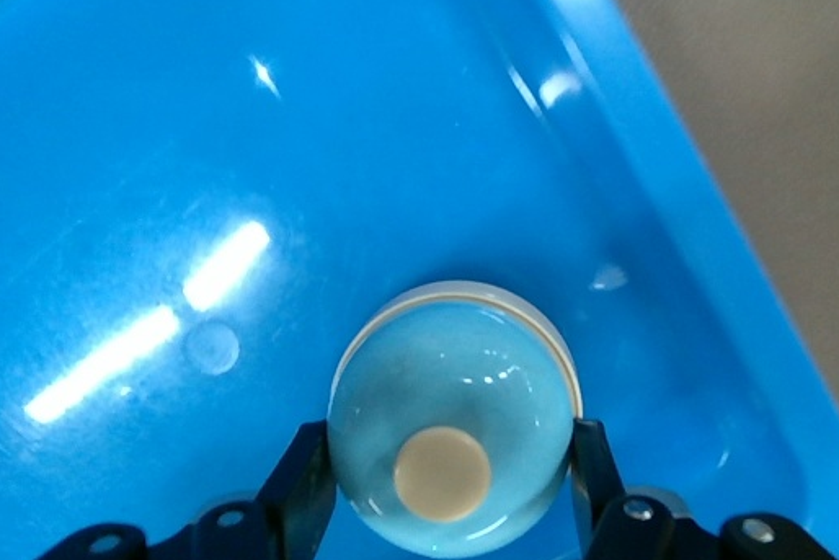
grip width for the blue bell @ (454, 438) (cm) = 5
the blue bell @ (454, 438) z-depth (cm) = 12
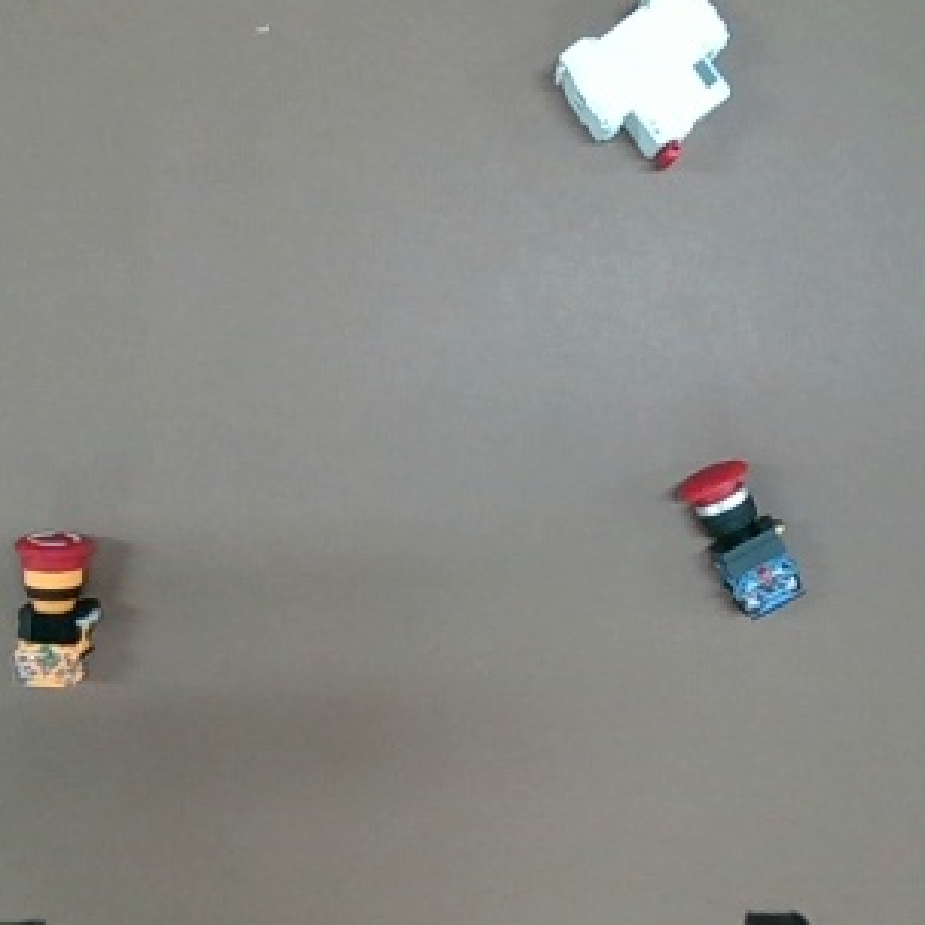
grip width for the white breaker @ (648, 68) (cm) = 8
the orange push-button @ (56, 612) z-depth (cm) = 61
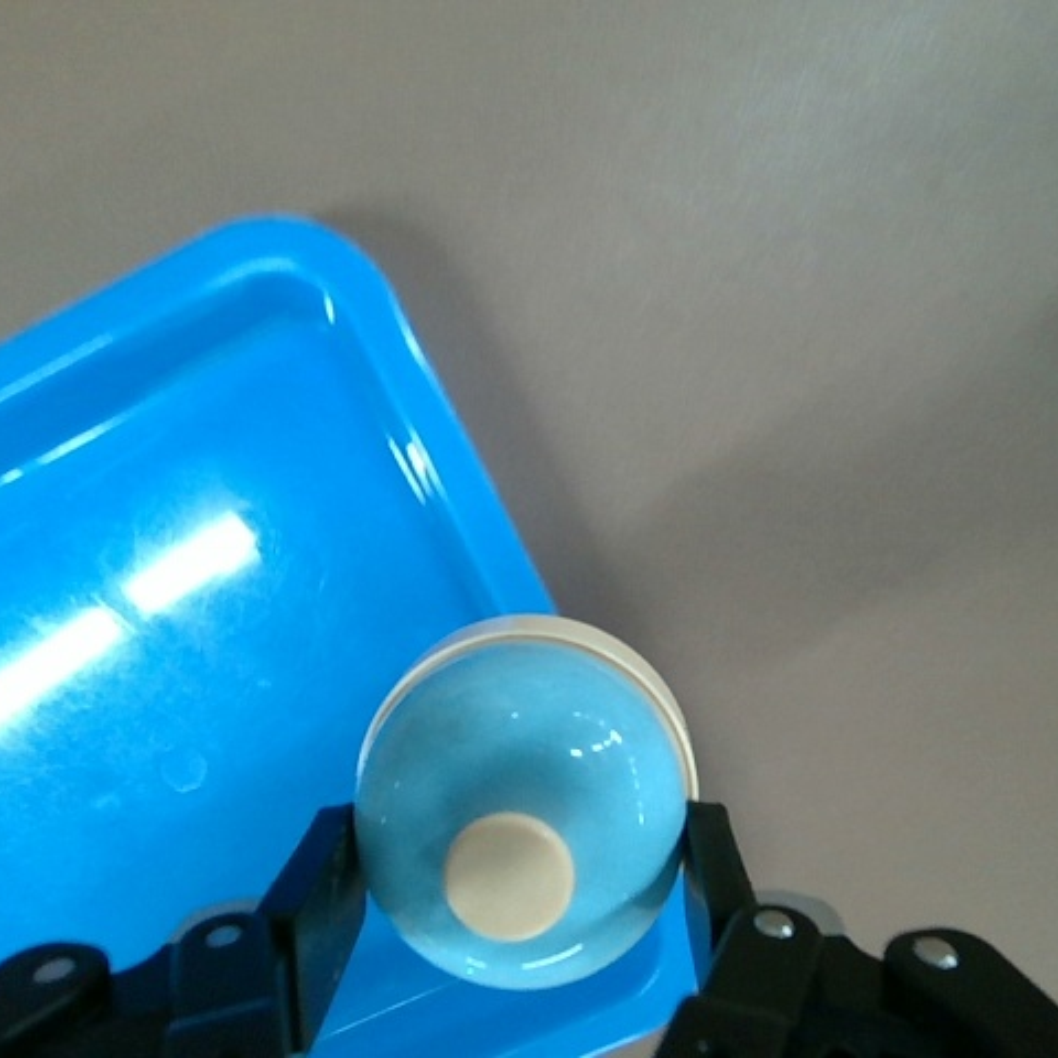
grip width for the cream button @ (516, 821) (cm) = 2
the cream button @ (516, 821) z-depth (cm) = 12
